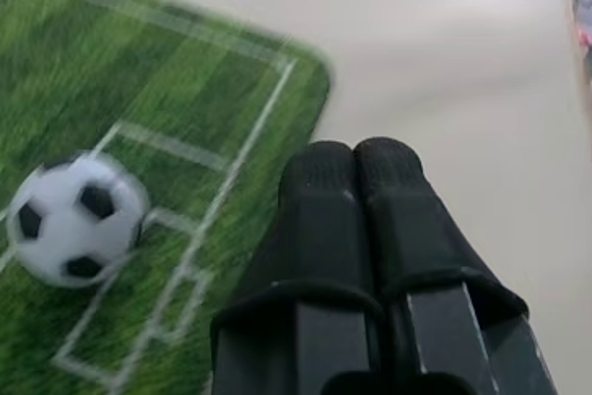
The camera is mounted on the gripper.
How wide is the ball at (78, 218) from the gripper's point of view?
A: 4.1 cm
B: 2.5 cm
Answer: B: 2.5 cm
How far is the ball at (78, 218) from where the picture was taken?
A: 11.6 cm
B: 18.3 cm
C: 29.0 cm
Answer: A: 11.6 cm
